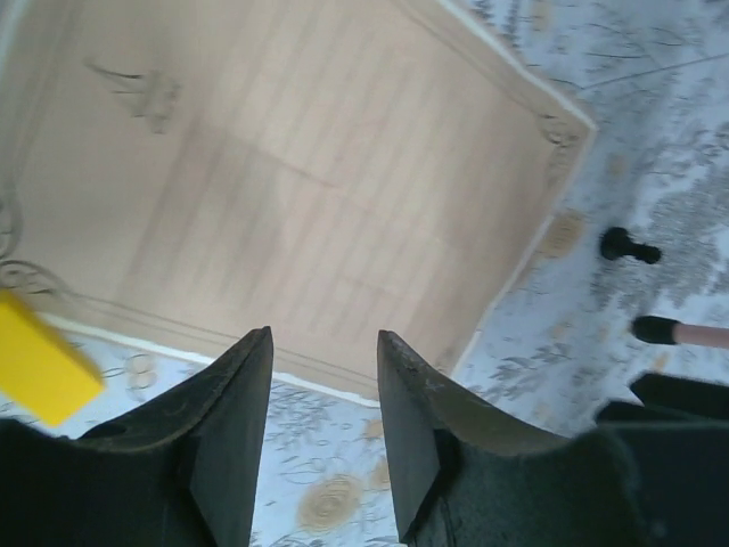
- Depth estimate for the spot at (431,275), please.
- 25.7 cm.
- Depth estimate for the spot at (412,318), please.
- 26.1 cm.
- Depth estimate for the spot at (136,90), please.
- 16.3 cm.
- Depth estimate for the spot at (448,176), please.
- 24.0 cm.
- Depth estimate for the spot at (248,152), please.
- 18.9 cm.
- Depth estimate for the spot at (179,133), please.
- 17.5 cm.
